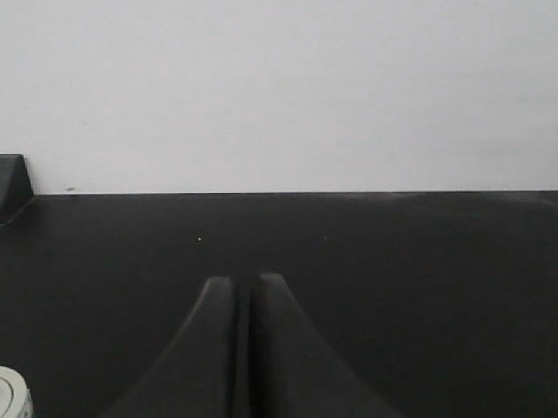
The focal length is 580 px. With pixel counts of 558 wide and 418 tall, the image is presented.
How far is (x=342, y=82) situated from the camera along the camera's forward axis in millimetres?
751

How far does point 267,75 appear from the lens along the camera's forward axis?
0.751m

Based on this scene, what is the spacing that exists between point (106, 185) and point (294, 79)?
32.3 centimetres

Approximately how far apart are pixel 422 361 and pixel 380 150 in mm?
336

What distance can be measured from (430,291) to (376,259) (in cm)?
7.6

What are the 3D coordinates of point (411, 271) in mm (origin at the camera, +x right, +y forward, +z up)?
(146, 658, -69)

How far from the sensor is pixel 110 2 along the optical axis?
0.712 m

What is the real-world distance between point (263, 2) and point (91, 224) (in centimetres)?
36.8

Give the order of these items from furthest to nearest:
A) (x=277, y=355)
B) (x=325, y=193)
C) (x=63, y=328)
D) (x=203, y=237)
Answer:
(x=325, y=193), (x=203, y=237), (x=63, y=328), (x=277, y=355)

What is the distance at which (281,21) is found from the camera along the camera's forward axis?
2.343 feet

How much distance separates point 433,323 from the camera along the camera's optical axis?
1.915 ft

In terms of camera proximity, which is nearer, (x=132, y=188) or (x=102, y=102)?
(x=102, y=102)

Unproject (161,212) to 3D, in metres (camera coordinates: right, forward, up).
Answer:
(-0.161, 0.794, -0.005)

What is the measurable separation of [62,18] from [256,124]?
28.9 centimetres

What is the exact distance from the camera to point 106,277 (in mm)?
666

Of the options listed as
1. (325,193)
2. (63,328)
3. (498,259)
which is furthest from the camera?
(325,193)

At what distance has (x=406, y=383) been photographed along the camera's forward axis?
519mm

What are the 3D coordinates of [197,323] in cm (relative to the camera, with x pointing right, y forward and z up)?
(-1.4, 9.8, -1.9)

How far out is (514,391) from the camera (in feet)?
1.672

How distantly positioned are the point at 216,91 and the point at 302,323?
0.695 meters

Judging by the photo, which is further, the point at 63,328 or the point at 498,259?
the point at 498,259

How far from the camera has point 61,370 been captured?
542mm

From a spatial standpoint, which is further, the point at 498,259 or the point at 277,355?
the point at 498,259
